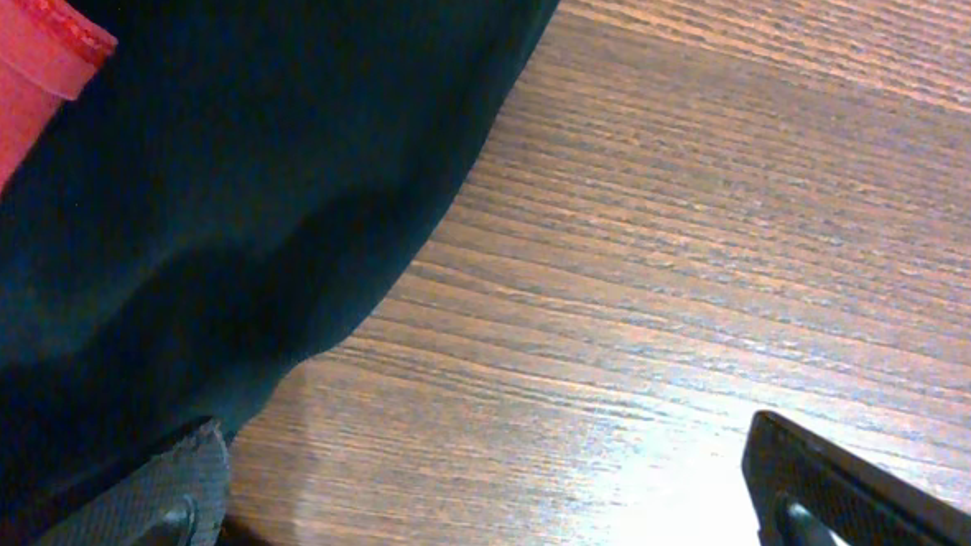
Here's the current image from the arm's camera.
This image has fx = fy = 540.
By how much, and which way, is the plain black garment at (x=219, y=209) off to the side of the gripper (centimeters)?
6.4 cm left
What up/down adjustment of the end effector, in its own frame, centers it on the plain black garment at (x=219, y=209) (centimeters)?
2.6 cm up
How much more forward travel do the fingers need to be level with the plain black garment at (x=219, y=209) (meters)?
0.048 m
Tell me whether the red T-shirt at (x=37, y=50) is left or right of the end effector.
left
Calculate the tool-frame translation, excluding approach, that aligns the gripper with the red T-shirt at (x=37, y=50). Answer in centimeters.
8.6 cm left, then 6.3 cm up
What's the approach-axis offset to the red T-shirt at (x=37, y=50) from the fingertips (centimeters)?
3.7 cm
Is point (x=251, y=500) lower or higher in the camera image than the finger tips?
lower
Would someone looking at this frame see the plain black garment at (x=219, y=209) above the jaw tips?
yes
